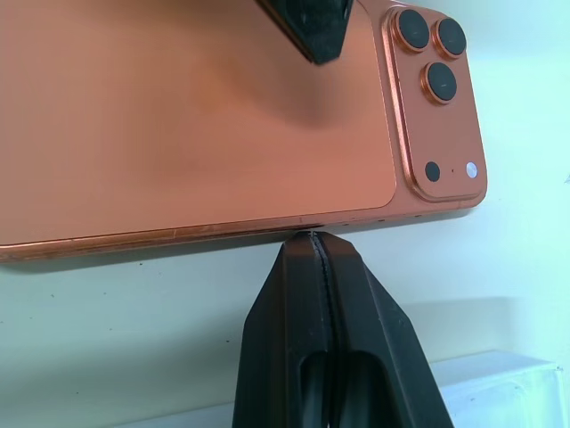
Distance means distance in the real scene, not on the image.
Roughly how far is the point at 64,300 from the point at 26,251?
0.016m

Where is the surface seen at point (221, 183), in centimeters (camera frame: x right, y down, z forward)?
(-1.4, -0.7, 8.6)

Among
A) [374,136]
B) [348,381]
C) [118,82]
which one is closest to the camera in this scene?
[348,381]

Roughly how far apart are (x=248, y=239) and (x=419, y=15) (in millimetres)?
98

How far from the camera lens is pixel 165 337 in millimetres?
90

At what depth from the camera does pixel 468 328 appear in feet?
0.409

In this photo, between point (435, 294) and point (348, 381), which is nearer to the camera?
point (348, 381)

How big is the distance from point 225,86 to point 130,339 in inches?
2.66

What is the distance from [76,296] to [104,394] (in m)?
0.025

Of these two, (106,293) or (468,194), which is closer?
(106,293)

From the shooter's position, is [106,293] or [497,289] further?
[497,289]

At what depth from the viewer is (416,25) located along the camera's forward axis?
0.120 m

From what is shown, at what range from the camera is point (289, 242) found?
88 mm

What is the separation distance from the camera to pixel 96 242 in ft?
0.252

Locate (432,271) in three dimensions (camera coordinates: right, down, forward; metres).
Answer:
(0.054, 0.020, 0.123)

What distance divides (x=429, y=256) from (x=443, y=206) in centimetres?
1.8

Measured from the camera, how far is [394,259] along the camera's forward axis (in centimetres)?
11.8

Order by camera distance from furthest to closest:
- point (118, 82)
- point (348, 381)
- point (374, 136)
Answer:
point (374, 136), point (118, 82), point (348, 381)

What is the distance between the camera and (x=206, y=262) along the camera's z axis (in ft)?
0.310

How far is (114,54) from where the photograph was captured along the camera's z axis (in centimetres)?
7.8

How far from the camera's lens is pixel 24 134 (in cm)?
7.2

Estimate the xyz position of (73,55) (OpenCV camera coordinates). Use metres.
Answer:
(-0.045, -0.034, 0.076)

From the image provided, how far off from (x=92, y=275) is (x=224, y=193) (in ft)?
0.124
